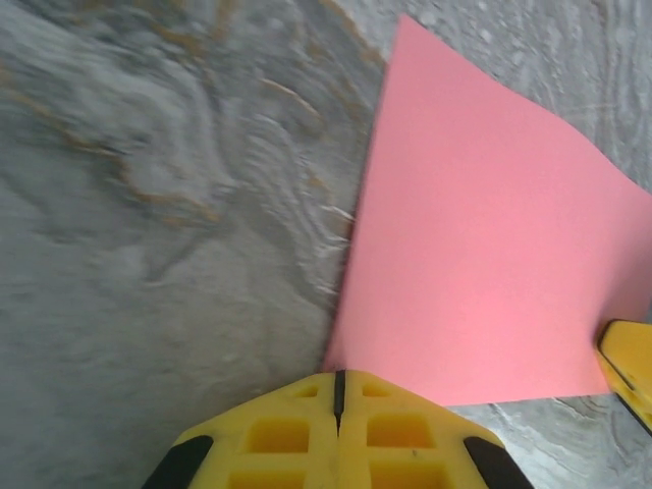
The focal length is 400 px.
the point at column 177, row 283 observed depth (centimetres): 7.2
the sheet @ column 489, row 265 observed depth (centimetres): 12.2
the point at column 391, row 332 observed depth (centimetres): 10.3
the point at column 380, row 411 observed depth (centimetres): 7.1
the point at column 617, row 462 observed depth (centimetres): 20.3
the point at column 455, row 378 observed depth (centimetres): 12.0
